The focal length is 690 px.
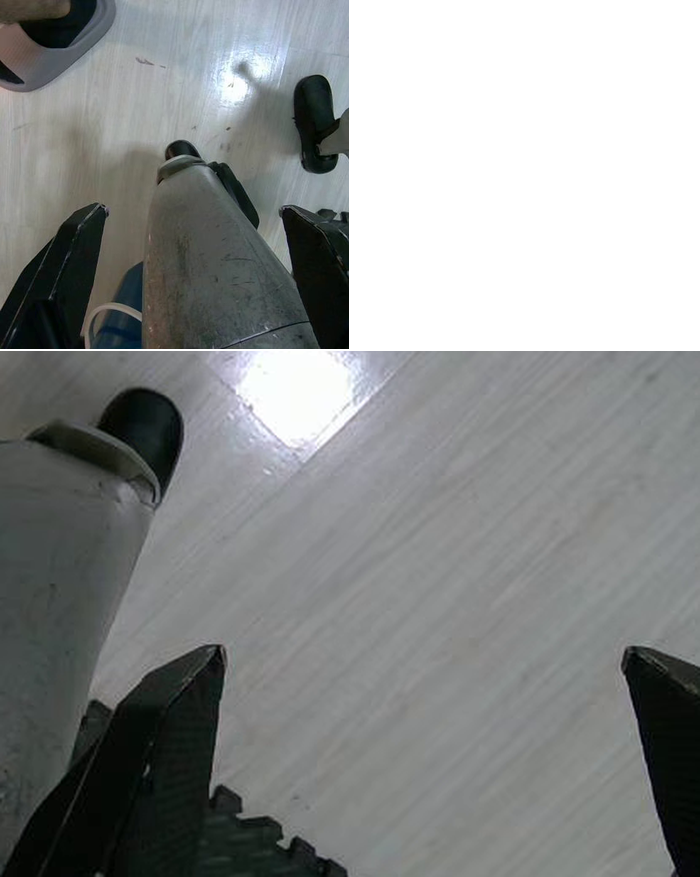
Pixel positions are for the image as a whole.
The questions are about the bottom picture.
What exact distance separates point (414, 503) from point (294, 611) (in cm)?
15.1

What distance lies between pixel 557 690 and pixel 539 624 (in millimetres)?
81

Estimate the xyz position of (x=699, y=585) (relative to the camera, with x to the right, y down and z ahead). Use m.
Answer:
(0.372, -0.030, 0.715)

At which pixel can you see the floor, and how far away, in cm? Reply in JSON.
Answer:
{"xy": [506, 516], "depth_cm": 65.4}

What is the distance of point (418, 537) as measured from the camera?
64.7 centimetres

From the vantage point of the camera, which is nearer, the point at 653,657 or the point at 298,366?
the point at 653,657

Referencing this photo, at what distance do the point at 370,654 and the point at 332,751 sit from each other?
10.7cm

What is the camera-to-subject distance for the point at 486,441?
626 mm

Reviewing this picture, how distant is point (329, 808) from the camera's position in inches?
28.28

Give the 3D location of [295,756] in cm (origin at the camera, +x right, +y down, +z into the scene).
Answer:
(-5.4, 14.2, 69.4)

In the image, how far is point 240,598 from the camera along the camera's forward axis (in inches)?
24.94

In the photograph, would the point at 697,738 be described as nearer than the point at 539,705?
Yes

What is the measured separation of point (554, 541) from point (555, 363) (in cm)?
17.1

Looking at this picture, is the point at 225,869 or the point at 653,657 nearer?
the point at 653,657

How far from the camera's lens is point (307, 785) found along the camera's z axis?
2.315 ft

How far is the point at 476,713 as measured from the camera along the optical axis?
721 mm

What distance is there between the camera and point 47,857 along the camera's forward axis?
0.231ft

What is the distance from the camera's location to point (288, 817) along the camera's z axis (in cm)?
71.1
